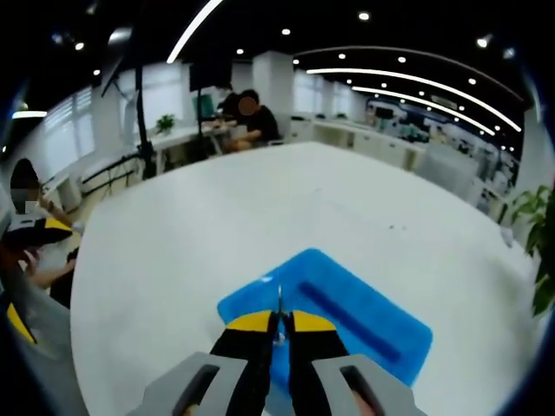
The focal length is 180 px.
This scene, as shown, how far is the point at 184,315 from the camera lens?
0.572ft

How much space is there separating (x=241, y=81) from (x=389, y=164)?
3.34 m

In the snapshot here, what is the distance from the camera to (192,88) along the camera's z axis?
131.9cm

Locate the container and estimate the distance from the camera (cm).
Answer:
(347, 325), 16.9 cm

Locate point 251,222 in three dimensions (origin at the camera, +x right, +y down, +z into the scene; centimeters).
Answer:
(-5.4, 0.3, 33.3)

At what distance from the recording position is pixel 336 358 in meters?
0.05

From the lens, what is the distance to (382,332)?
143 mm

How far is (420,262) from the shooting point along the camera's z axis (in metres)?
0.25

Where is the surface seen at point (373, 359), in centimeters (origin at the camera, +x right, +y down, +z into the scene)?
(9.6, 14.4, 13.2)

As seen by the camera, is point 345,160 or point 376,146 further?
point 376,146

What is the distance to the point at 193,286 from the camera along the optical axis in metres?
0.21

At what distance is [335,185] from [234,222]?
0.980 feet

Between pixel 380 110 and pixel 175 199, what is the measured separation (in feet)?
15.01

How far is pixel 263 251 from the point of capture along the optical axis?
27.1 cm

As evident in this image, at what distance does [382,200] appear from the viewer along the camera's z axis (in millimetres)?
427

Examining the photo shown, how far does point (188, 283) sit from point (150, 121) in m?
3.85

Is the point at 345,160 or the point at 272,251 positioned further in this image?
the point at 345,160

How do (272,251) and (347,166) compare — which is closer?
(272,251)

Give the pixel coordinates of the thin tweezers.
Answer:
[279,300]
